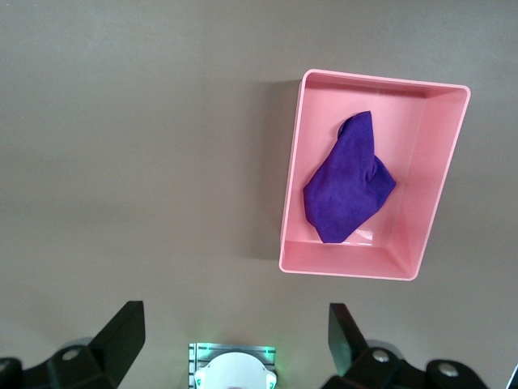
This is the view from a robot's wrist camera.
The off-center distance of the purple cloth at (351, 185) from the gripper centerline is 0.176 metres right.
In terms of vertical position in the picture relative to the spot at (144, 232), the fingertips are further down.
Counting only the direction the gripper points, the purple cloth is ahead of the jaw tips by 0.397 metres.
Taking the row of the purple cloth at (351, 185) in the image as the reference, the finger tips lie below it.
